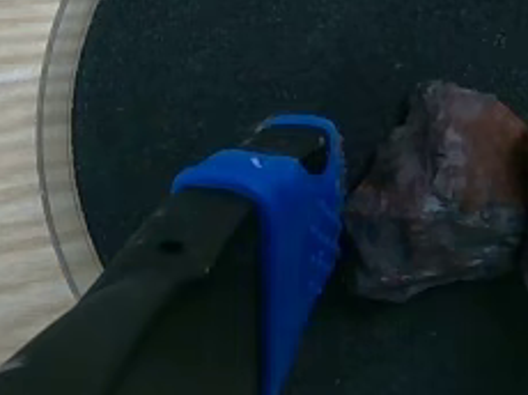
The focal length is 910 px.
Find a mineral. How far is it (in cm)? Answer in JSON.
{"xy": [435, 219], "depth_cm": 13.5}
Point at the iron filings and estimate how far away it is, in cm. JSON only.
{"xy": [368, 1], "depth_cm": 12.2}
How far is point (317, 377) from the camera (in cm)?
12.5
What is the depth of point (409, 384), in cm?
12.6
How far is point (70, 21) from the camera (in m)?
0.121
